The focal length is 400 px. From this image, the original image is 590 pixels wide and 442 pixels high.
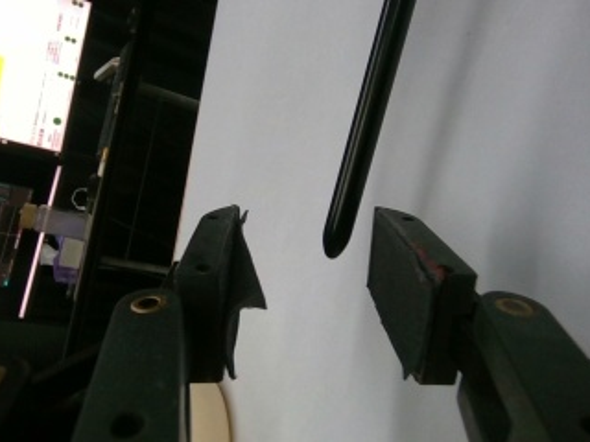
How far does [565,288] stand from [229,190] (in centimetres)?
24.8

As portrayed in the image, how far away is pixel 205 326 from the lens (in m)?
0.075

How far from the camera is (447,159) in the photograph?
0.134m

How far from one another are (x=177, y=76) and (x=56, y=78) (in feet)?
2.068

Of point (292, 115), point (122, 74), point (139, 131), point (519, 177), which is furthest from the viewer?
point (139, 131)

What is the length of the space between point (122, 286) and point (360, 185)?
5.433 ft

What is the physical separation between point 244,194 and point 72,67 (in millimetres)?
1657

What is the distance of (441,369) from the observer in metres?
0.078

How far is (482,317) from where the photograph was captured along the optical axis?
6.9 cm

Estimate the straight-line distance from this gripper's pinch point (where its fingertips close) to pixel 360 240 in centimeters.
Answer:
5.4

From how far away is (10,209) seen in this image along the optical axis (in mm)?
1441

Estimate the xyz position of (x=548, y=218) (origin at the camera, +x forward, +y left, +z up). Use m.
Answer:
(0.103, -0.062, 0.001)

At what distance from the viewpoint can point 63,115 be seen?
1.534 m

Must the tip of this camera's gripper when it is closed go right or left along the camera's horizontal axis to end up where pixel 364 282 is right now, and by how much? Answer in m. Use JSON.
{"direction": "right", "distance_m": 0.024}

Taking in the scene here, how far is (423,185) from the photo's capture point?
14.0 cm

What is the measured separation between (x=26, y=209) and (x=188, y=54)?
129.0 cm

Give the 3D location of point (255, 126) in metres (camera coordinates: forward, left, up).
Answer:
(0.292, 0.030, 0.069)

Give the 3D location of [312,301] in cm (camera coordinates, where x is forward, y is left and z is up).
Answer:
(18.3, -0.8, -3.6)

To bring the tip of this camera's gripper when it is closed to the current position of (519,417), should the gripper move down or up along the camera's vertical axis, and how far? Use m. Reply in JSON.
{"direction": "down", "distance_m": 0.018}

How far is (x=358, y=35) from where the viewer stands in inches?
7.64

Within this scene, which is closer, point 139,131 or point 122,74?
point 122,74

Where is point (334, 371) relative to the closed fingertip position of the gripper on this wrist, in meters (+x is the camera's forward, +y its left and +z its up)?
(0.045, -0.014, -0.052)

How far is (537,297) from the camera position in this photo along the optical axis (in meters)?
0.101

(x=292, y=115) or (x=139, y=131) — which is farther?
(x=139, y=131)

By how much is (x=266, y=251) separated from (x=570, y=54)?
166mm

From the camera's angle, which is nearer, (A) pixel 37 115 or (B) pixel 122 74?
(B) pixel 122 74

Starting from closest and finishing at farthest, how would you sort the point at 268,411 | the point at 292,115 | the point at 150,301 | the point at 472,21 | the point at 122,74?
the point at 150,301 < the point at 472,21 < the point at 268,411 < the point at 292,115 < the point at 122,74
